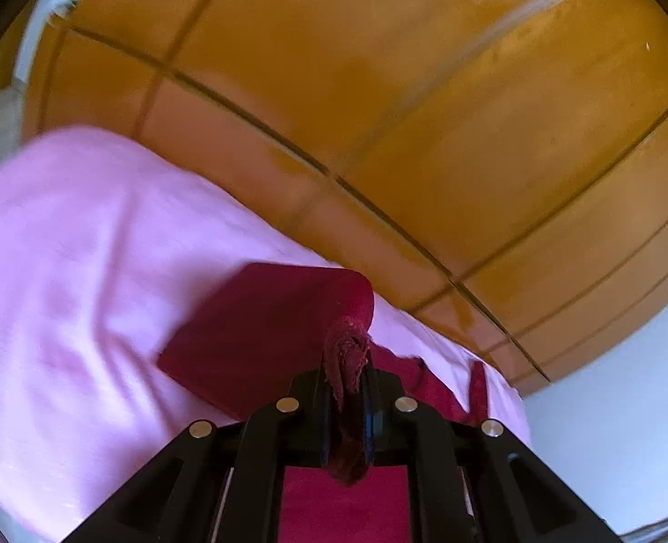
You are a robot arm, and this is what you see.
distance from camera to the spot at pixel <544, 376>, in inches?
The spot at pixel <544, 376> sits about 40.0 in away.

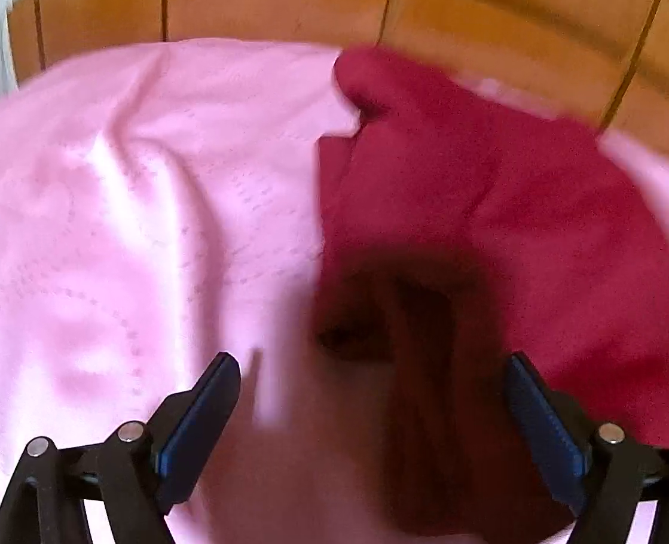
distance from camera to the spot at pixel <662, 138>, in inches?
The spot at pixel <662, 138> sits about 16.4 in away.

